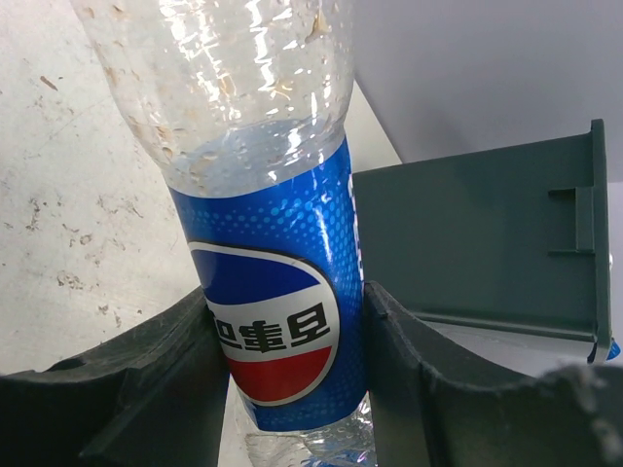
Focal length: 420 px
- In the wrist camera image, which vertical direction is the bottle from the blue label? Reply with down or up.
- Up
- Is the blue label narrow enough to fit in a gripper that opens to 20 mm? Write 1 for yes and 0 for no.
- 0
